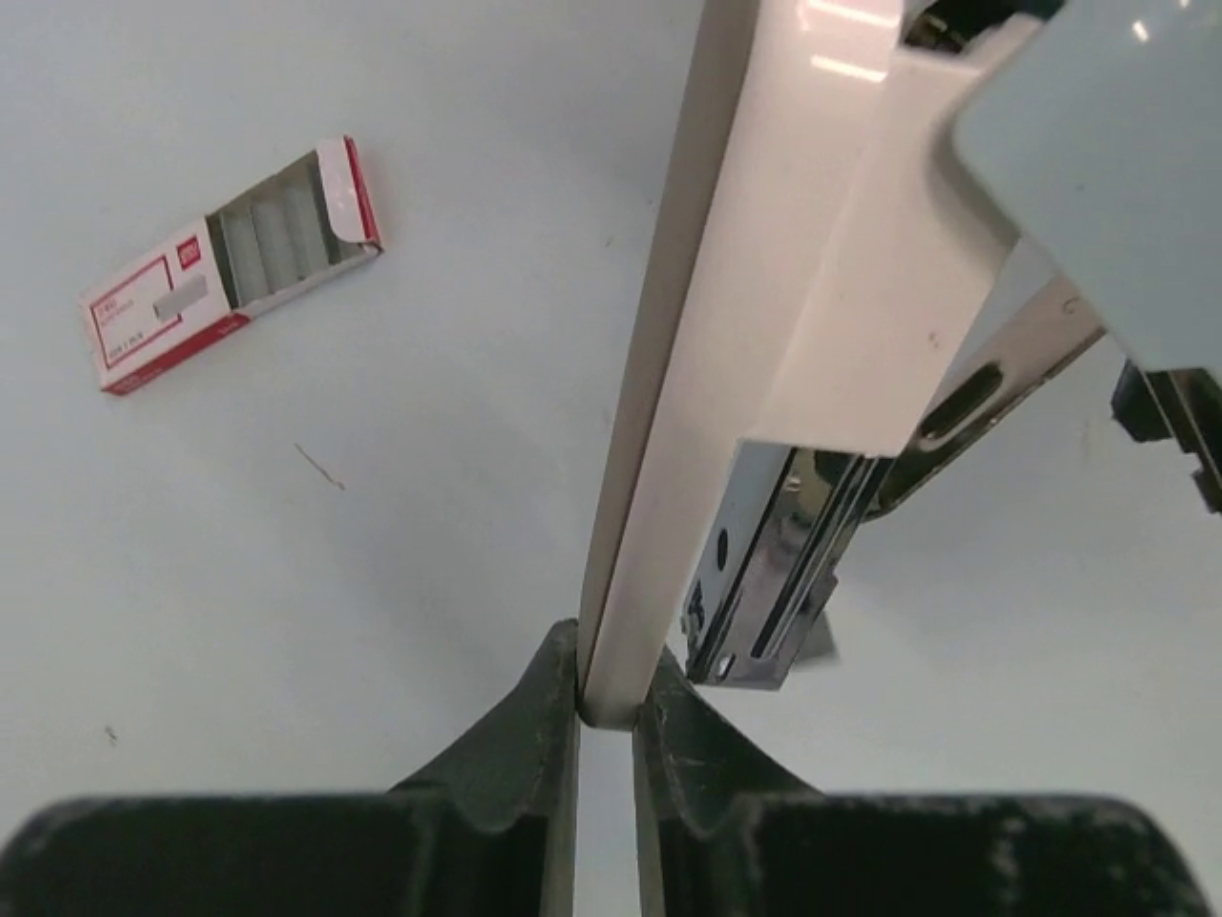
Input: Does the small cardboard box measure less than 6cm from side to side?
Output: Yes.
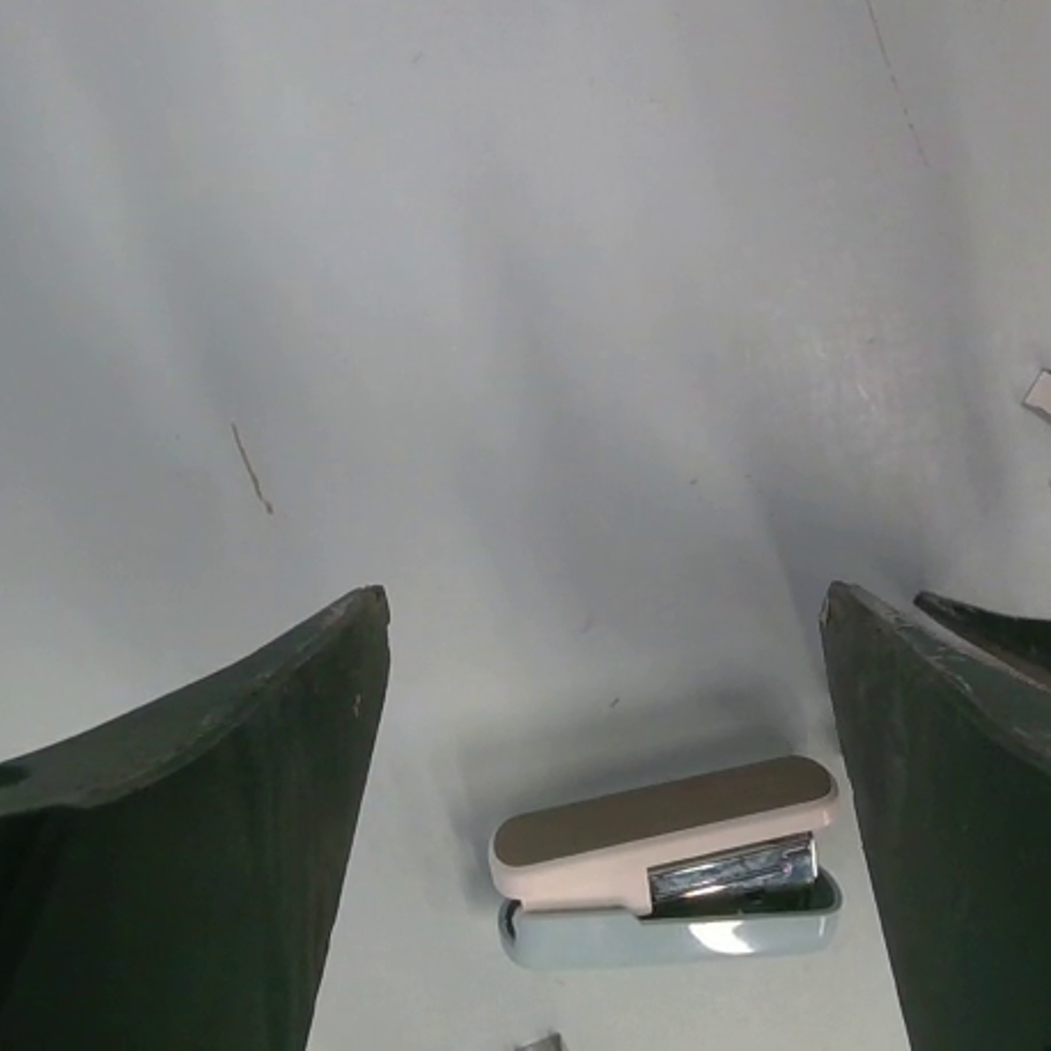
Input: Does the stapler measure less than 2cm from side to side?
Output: No.
